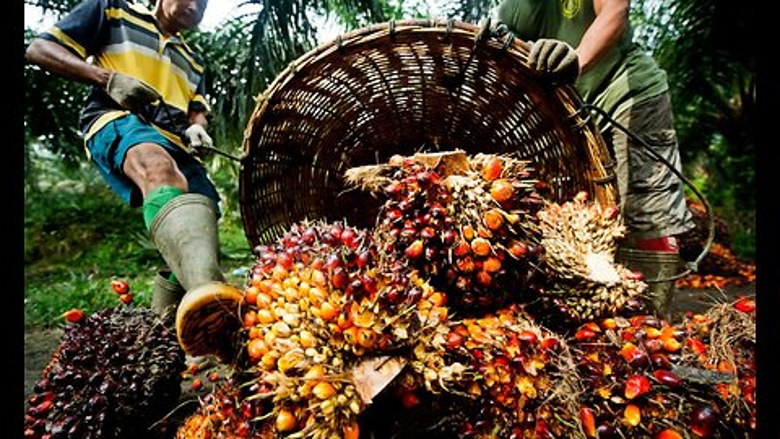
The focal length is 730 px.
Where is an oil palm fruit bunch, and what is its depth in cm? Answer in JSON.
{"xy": [462, 225], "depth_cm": 142.8}
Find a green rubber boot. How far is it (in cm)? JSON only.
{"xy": [197, 275], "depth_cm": 135.1}
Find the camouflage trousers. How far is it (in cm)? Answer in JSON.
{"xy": [647, 171], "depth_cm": 198.7}
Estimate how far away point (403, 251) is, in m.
1.435
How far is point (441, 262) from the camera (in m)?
1.443
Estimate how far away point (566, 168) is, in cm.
177.0
